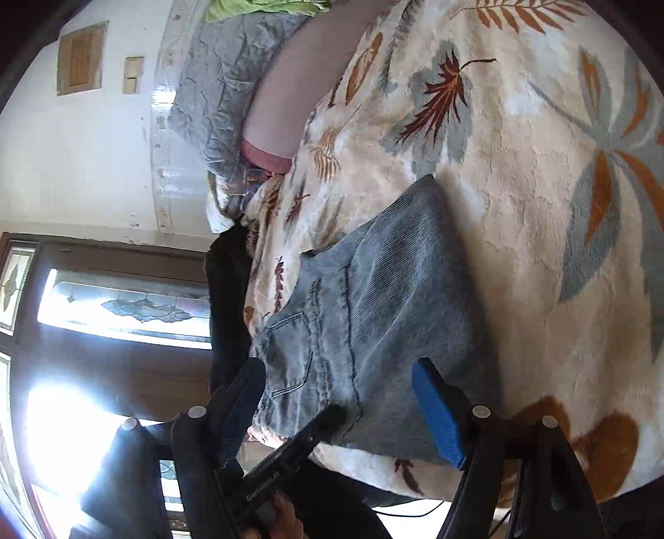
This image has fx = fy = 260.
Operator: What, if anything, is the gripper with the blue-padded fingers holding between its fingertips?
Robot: The gripper does not appear to be holding anything between its fingertips.
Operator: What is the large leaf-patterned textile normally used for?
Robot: It is normally used to cover a bed and provide warmth or comfort.
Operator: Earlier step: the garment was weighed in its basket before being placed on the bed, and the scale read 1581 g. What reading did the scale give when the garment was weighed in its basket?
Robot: 1581 g.
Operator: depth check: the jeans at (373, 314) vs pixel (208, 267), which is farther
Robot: Pixel (208, 267).
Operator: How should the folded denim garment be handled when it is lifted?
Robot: It should be gripped securely through all of its layers and lifted slowly so that it does not unfold.
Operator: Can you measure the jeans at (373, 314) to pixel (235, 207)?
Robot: 33.0 inches.
